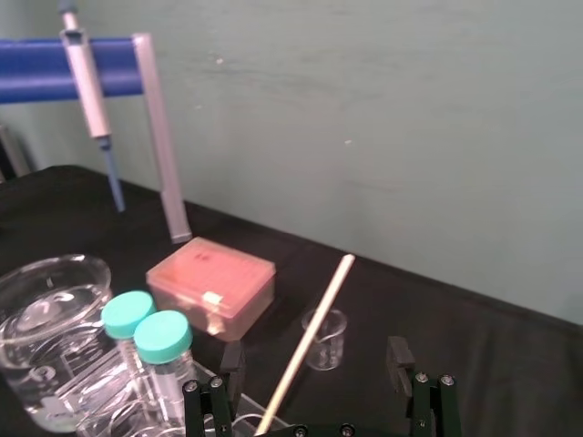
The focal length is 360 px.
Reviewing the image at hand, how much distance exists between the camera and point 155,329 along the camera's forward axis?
9.17 inches

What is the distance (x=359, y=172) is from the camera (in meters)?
0.759

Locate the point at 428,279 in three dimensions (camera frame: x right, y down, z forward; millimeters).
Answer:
(172, 72, 461)

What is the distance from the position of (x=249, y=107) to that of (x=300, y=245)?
432 mm

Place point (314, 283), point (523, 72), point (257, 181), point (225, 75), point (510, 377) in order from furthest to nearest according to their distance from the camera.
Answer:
point (257, 181)
point (225, 75)
point (523, 72)
point (314, 283)
point (510, 377)

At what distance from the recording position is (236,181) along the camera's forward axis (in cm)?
95.1

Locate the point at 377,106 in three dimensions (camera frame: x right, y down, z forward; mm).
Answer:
(156, -224, 676)

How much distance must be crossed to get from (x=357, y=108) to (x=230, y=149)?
0.359 meters

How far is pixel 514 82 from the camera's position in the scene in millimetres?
554

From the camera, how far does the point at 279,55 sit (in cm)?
72.5

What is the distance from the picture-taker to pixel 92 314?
256 millimetres

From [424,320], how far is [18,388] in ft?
1.236

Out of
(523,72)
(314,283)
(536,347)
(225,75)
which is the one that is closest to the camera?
(536,347)

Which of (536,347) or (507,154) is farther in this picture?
(507,154)

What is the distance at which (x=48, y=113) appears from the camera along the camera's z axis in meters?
1.280

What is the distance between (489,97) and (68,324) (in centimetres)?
64.1

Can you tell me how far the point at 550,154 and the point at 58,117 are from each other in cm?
145.1

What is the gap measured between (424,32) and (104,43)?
47.9 cm

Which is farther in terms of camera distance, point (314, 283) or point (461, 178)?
point (461, 178)

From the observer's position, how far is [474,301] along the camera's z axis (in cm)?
42.6

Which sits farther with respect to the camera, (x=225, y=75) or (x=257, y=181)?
(x=257, y=181)

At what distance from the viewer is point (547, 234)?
629 millimetres

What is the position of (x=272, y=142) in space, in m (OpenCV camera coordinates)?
(-0.051, -0.190, 0.833)
